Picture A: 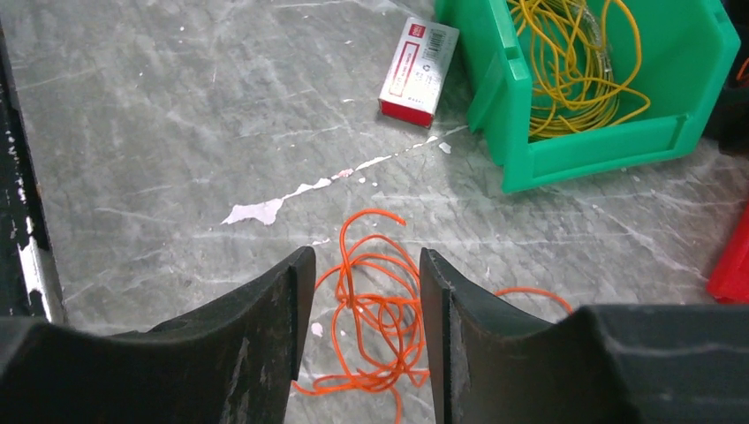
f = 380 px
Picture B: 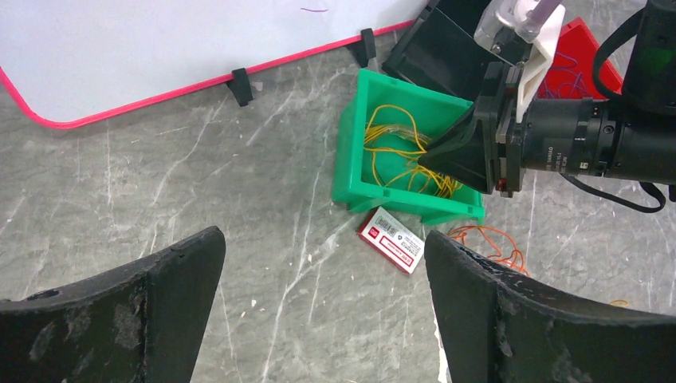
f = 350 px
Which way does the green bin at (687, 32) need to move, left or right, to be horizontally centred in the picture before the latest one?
left
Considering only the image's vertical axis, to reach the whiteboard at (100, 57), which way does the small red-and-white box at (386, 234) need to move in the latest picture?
up
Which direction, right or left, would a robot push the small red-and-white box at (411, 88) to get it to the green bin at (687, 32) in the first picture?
right
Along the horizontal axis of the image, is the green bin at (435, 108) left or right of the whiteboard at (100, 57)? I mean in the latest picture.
right
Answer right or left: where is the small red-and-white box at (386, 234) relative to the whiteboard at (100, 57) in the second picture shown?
right
